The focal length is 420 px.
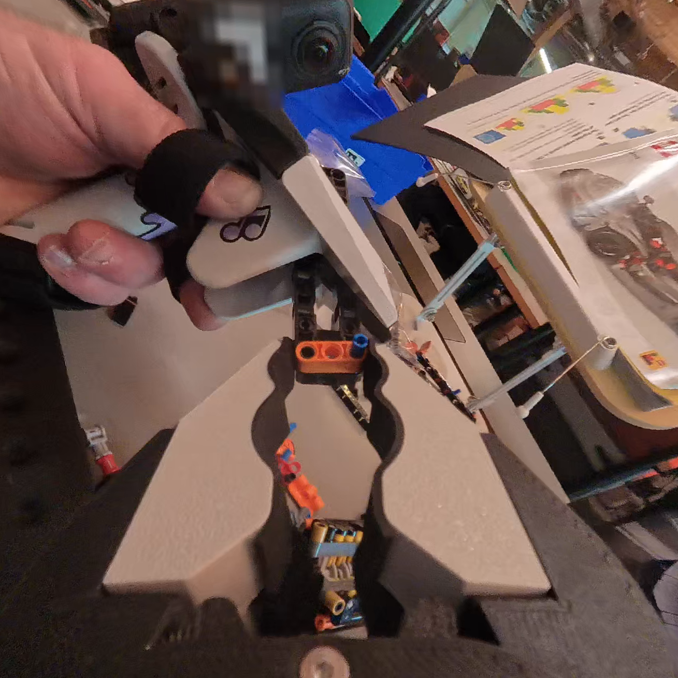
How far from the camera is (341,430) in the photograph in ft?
1.07

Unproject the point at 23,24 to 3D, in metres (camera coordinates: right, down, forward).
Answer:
(-0.102, -0.099, 0.145)

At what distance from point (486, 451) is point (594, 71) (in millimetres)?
743

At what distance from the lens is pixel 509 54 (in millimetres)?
1963

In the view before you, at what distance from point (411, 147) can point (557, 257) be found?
0.756ft

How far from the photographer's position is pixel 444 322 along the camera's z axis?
67.4 centimetres

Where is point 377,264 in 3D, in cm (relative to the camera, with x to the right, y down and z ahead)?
(1.4, -2.6, 15.9)

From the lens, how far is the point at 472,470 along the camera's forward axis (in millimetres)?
81

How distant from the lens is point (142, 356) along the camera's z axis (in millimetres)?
233

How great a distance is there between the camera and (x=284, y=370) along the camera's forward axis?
120mm

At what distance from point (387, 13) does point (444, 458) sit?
3344 mm

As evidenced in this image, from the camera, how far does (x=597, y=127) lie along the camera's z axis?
21.04 inches

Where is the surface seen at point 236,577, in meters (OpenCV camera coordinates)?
(-0.017, 0.039, 0.063)

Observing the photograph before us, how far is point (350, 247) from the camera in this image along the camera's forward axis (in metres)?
0.15

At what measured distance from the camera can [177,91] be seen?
17.6cm
